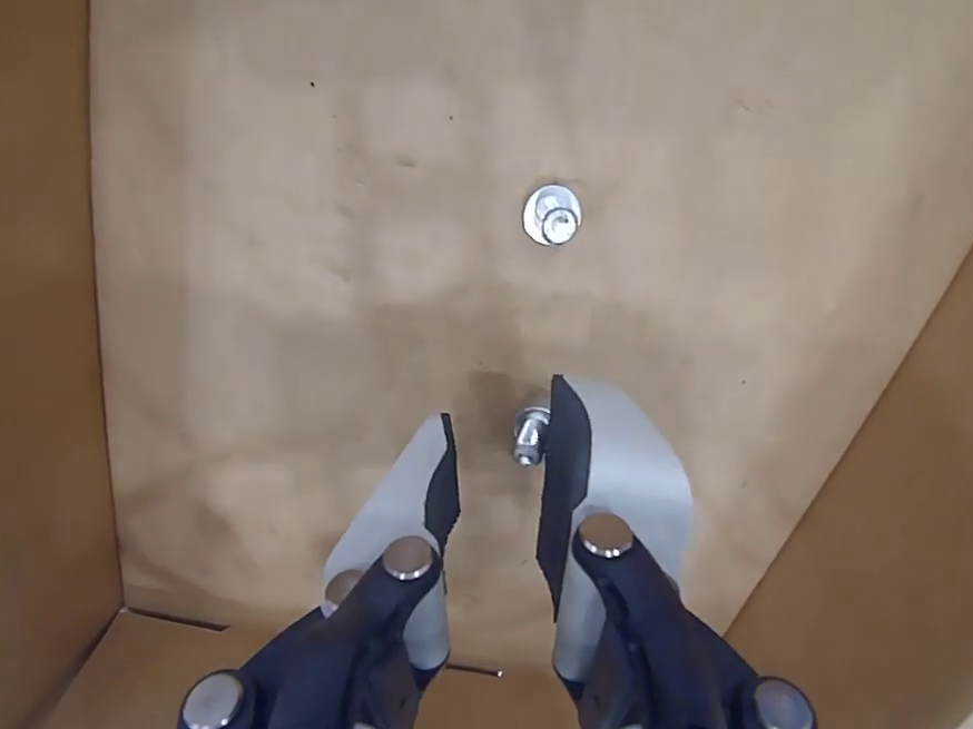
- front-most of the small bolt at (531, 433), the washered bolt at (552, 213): washered bolt
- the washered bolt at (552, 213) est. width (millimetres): 14
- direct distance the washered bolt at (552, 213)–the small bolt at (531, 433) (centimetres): 6
